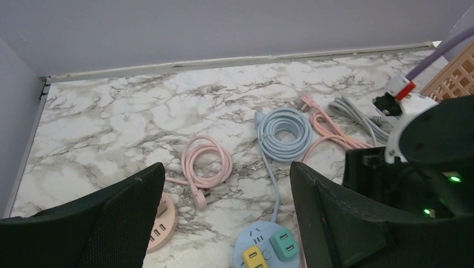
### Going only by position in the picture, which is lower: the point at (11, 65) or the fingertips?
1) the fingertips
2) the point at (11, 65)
1)

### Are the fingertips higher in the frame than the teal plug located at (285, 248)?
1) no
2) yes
2)

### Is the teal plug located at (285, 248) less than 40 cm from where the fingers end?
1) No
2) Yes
2)

